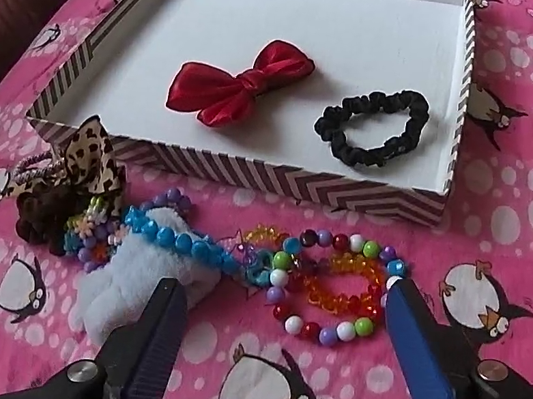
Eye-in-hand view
**Question:** For an observer opposite the camera and looking at it, does the black scrunchie appear to the right of the red bow?
**Answer:** no

**Question:** If this shot were printed on clear film and looked at from the back, would the black scrunchie appear on the right or left of the red bow?
**Answer:** left

